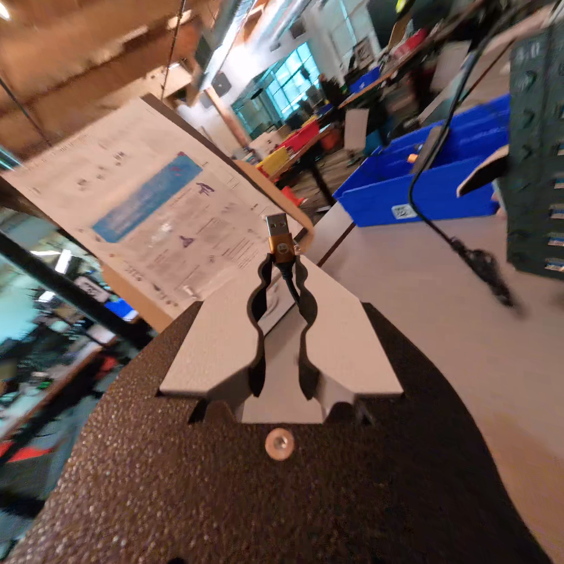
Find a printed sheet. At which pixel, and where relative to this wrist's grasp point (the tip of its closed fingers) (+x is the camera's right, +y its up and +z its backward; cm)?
(146,198), offset (-24.1, 13.4, -26.8)

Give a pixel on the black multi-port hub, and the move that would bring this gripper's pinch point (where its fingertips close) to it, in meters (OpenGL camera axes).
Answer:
(537, 152), offset (0.176, 0.075, -0.010)

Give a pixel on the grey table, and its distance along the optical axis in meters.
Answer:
(412,305), 0.332 meters

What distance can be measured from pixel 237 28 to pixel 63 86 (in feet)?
9.982

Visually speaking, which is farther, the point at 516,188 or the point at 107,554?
the point at 516,188

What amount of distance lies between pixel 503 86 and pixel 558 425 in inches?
37.98

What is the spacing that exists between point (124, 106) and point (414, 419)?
0.666 m

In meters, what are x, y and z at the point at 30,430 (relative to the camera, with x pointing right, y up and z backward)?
(-1.391, -0.818, -1.306)

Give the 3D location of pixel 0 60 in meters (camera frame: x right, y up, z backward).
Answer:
(-3.235, 2.540, -2.719)

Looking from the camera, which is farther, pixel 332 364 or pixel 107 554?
pixel 332 364

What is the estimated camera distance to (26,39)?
278.5 centimetres

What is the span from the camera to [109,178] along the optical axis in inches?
16.61

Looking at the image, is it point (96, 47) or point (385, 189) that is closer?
point (385, 189)

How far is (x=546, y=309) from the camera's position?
9.34 inches

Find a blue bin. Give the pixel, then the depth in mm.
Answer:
[427,186], 386 mm

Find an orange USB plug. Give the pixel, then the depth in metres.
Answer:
[279, 239], 0.142 metres

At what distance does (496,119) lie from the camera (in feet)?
1.388

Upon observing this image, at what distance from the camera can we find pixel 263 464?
0.047 meters

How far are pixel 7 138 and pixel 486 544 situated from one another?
5.981 meters

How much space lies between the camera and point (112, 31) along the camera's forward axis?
3.195m

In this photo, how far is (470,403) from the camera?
0.220 m

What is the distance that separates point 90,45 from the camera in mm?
3117
